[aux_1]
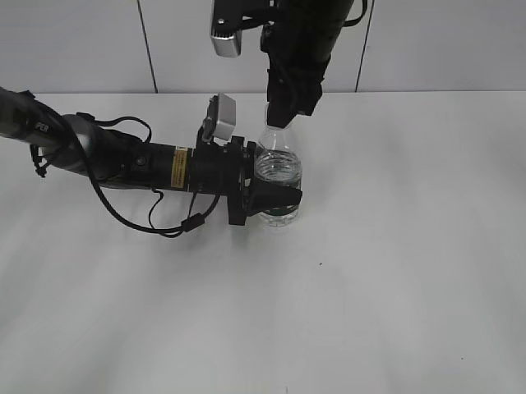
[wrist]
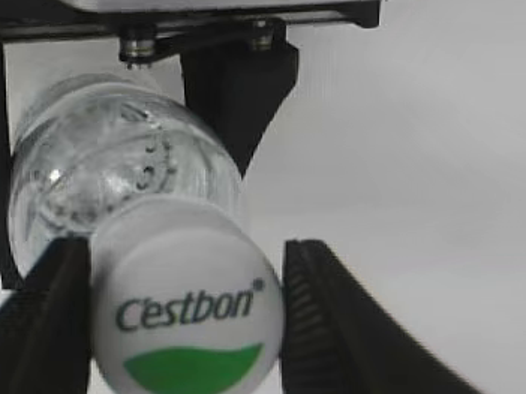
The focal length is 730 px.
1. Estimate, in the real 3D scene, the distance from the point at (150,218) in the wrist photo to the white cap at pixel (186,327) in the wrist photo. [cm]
1.8 cm
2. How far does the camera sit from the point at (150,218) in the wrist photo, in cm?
11.6 cm
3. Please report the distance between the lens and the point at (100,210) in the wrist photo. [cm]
15.2 cm
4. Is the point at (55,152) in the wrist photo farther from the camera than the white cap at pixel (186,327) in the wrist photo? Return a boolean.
True
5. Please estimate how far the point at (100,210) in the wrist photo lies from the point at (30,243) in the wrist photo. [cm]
2.1 cm
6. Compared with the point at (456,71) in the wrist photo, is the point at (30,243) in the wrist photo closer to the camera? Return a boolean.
True
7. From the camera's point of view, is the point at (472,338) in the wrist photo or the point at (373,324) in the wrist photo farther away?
The point at (472,338) in the wrist photo
